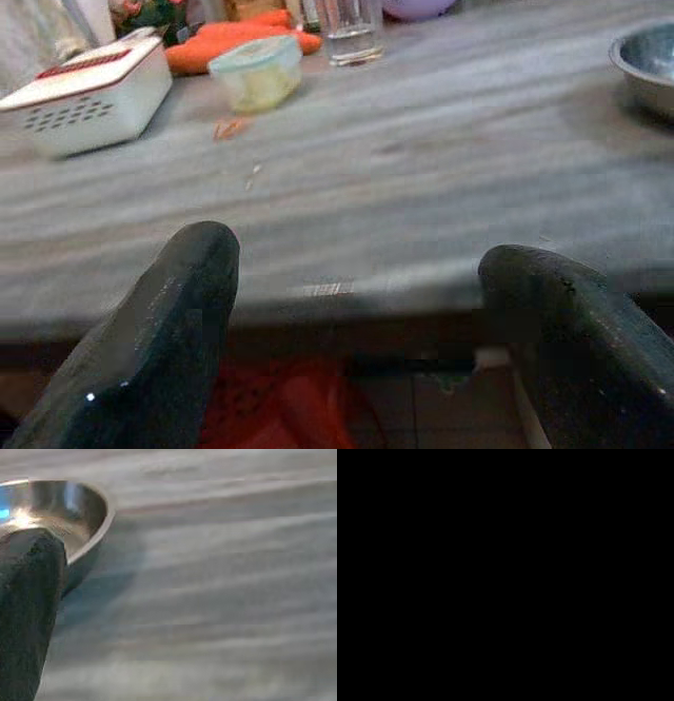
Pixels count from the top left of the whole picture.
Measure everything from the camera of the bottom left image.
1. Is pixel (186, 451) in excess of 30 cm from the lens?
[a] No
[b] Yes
b
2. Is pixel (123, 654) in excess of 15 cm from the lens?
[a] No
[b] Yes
b
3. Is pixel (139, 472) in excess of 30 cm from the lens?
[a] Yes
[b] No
a
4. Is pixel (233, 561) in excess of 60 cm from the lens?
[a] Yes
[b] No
b
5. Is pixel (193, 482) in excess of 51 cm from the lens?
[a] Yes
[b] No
b
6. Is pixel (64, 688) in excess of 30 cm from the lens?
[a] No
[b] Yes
a
